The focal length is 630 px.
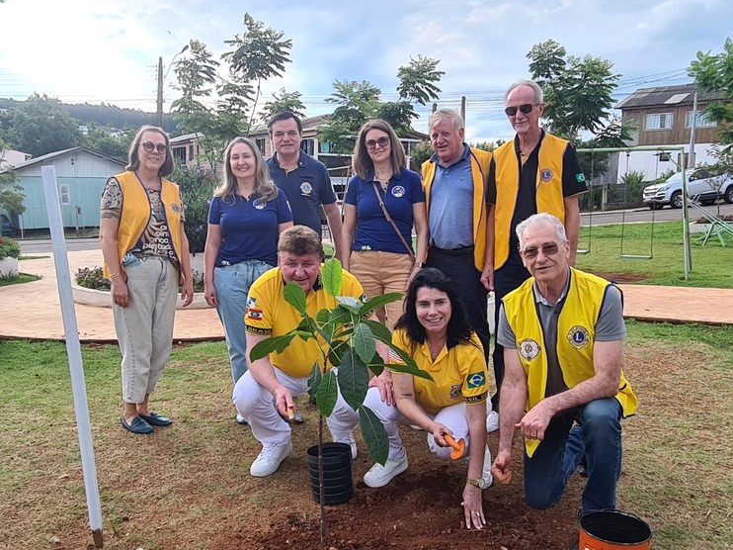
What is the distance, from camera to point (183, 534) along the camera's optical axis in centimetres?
253

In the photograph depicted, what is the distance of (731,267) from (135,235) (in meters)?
9.21

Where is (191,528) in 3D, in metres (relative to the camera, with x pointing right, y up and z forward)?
(-0.73, -1.06, 2.58)

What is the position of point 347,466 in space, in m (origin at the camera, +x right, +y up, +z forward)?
(-0.08, -0.84, 2.73)

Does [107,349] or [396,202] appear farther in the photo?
[107,349]

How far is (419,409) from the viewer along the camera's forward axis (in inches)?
108

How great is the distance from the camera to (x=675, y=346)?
5225 millimetres

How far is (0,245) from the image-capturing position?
406 inches

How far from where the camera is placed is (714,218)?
1333 cm

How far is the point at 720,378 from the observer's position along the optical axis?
4395 millimetres

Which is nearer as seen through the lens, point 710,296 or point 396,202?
point 396,202

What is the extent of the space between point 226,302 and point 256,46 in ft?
33.0

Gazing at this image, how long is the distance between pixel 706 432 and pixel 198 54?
12.2 m

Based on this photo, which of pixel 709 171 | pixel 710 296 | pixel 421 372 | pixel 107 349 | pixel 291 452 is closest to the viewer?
pixel 421 372

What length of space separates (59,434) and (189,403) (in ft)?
2.67

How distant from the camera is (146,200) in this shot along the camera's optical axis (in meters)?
3.49

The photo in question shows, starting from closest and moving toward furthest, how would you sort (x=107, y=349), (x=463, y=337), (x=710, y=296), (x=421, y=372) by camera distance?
(x=421, y=372)
(x=463, y=337)
(x=107, y=349)
(x=710, y=296)

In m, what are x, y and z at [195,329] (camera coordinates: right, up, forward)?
(-1.69, -0.54, 6.18)

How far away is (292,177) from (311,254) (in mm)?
1175

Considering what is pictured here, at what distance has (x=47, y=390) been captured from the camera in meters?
4.46

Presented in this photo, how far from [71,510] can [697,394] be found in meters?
3.75

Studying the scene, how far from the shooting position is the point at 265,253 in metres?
3.62

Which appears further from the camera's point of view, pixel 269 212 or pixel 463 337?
pixel 269 212
